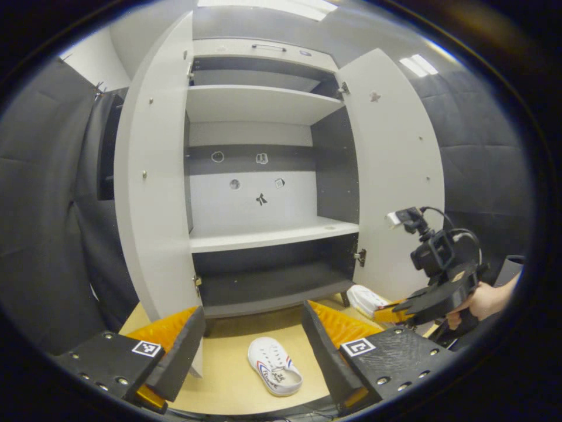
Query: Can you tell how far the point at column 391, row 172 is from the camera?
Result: 39.7 cm.
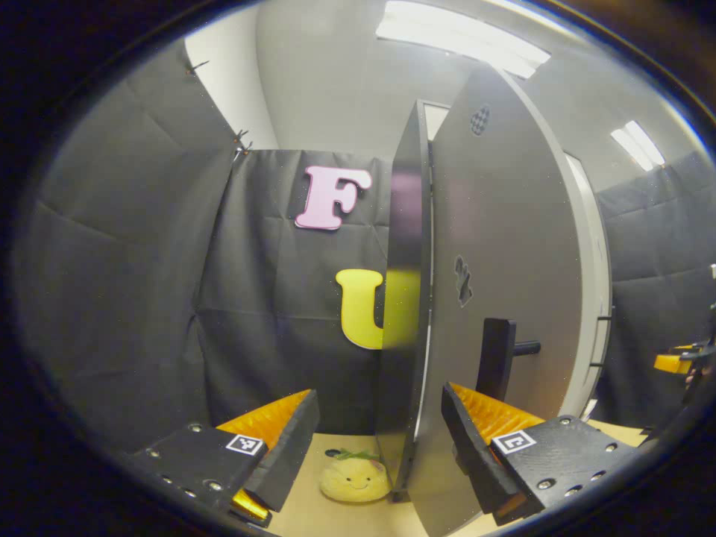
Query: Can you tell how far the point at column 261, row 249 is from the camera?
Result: 87.6 cm.
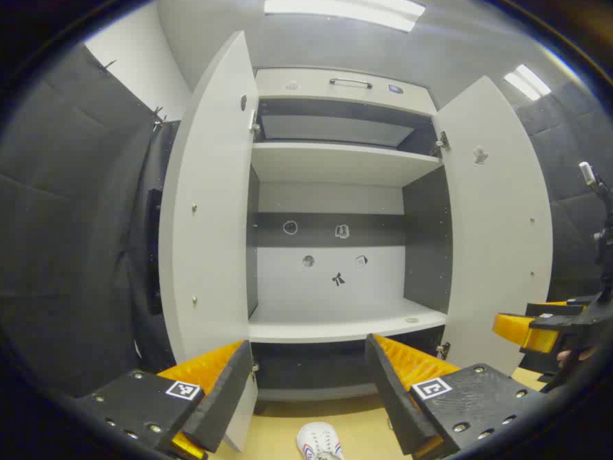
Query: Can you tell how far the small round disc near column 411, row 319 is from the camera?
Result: 44.6 cm.
